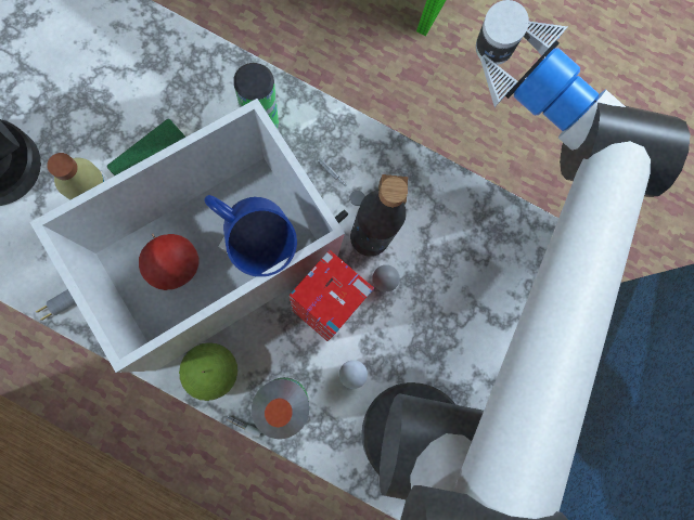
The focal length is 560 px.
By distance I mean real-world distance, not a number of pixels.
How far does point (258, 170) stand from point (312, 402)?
13.82 inches

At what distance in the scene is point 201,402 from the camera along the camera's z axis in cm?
77.7

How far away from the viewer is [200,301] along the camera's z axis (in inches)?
31.48

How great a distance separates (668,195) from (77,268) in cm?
184.6

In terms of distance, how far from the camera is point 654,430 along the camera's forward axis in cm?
70.5

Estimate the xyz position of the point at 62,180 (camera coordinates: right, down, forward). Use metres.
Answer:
(-0.346, -0.097, 0.678)

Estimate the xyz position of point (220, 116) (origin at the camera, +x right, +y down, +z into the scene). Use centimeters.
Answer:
(-19.4, -22.0, 85.6)

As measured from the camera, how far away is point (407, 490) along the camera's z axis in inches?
22.32

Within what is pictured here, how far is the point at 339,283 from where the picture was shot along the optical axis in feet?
2.054

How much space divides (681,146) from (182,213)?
26.54 inches

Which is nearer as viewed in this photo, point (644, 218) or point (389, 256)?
point (389, 256)

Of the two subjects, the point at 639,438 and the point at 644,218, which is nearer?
the point at 639,438

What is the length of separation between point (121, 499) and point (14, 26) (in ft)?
3.424

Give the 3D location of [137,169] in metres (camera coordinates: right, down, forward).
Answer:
(-0.247, -0.107, 0.658)

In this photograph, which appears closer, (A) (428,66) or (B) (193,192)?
(B) (193,192)

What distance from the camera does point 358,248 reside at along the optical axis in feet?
2.671

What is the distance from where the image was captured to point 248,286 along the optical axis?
0.642 metres

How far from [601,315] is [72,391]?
1518 millimetres

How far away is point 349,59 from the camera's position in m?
1.863

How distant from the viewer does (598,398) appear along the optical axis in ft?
2.860

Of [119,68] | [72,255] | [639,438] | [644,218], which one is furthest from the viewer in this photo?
[644,218]

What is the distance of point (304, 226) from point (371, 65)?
1204mm

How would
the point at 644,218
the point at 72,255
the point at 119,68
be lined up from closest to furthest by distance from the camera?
the point at 72,255, the point at 119,68, the point at 644,218
